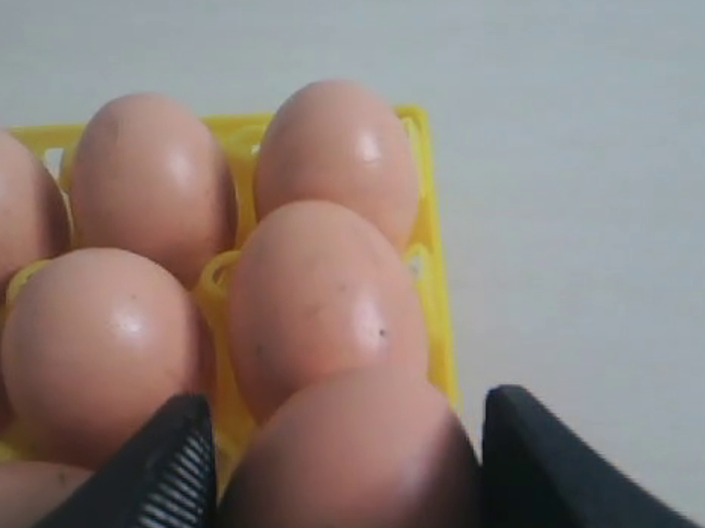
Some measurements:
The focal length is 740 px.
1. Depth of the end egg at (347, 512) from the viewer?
0.099 m
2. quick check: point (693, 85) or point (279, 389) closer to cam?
point (279, 389)
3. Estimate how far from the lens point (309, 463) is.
0.104 m
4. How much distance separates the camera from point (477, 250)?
0.238 m
